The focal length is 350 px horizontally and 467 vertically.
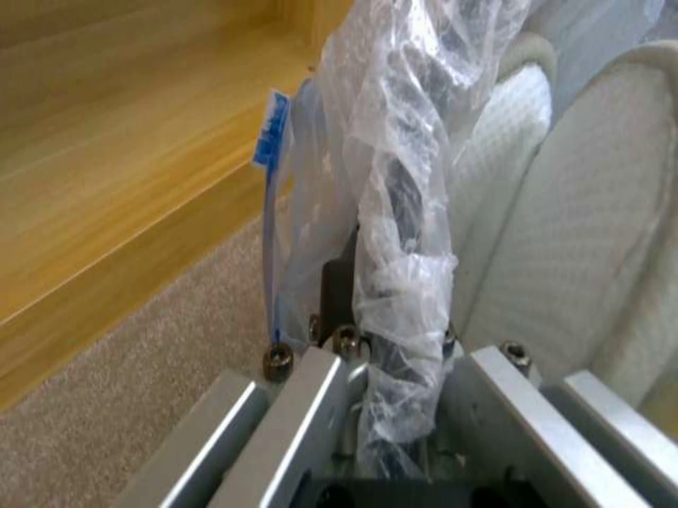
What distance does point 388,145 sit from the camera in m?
0.106

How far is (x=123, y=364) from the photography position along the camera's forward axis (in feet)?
1.209

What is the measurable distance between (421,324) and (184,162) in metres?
0.365

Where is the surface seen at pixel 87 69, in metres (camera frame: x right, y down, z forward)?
(-0.313, -0.175, 0.424)

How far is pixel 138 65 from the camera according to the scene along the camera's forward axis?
446 millimetres

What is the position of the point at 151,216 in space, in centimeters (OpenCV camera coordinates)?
(-19.1, -3.1, 35.1)

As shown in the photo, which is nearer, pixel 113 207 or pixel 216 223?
pixel 113 207

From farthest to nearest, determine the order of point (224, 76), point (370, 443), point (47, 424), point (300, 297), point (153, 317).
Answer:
point (224, 76) > point (153, 317) > point (47, 424) > point (300, 297) > point (370, 443)

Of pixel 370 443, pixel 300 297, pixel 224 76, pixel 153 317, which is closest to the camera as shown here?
pixel 370 443

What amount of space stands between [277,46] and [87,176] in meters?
0.305

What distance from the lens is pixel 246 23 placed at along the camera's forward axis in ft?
1.789

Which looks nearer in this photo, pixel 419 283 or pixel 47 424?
pixel 419 283

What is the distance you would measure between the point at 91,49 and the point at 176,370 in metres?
0.335

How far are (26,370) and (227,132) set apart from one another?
0.273m

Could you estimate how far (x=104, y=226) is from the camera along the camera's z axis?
1.098 ft

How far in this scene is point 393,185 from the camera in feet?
0.349

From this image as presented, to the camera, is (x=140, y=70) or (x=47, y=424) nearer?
(x=47, y=424)

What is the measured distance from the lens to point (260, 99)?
467 millimetres

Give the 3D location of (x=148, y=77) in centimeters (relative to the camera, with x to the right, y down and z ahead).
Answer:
(-24.5, -17.3, 44.1)

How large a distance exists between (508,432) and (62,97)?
1.673 ft

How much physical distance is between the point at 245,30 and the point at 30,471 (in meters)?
0.489

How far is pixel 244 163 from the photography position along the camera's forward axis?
40.9cm

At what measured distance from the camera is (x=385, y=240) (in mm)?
105
